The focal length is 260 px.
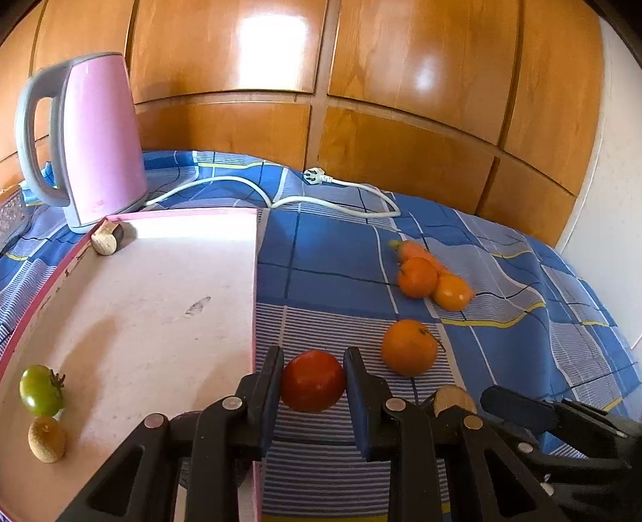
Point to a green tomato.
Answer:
(41, 389)

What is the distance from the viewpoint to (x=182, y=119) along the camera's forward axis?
0.38 metres

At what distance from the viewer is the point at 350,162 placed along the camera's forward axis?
453 mm

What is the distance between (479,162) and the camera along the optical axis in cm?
44.5

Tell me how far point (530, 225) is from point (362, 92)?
539 millimetres

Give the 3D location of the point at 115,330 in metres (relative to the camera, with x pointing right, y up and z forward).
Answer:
(-0.149, -0.046, 0.140)

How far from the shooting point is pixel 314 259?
25.6 cm

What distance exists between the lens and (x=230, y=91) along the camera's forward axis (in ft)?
1.20

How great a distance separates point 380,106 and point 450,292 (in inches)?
13.77

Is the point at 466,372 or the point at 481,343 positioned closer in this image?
the point at 466,372

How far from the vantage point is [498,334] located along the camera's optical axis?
0.21 m

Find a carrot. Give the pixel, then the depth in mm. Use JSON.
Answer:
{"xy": [416, 249], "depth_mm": 262}

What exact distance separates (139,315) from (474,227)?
51.3cm

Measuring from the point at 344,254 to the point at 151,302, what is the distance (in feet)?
0.62

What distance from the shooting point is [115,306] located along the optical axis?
0.16m

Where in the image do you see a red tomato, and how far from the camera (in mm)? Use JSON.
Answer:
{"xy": [313, 381], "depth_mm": 100}

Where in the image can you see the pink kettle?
(98, 138)

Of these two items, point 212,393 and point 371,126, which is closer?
point 212,393

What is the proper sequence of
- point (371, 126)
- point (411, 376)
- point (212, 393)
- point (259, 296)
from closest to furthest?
point (212, 393) < point (411, 376) < point (259, 296) < point (371, 126)

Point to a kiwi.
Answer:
(46, 439)

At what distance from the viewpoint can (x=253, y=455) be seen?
6.0 centimetres

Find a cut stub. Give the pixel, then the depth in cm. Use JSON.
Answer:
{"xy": [108, 239], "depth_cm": 19.6}

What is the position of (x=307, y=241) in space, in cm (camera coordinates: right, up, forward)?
(-1.5, 2.1, 27.6)
